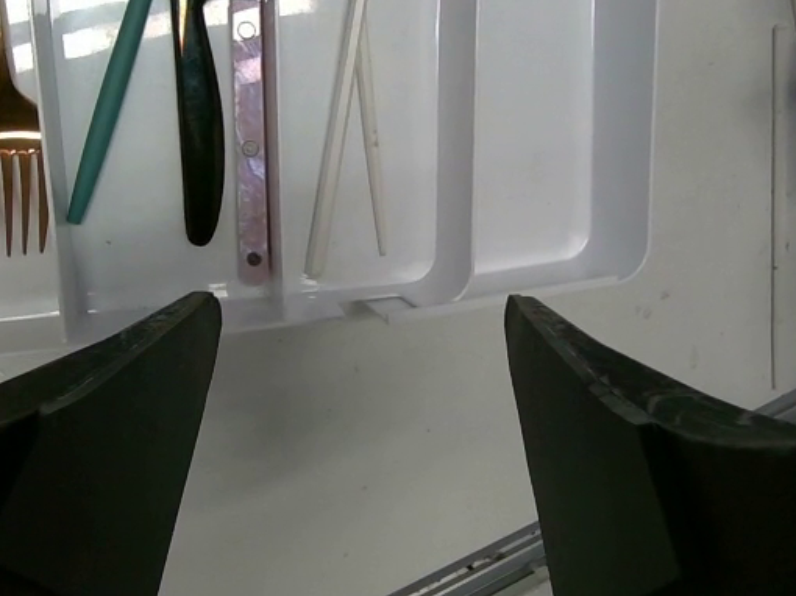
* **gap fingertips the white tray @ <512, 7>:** 20 cm
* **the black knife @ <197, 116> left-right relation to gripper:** left
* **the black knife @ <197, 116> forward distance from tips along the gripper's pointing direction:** 11 cm
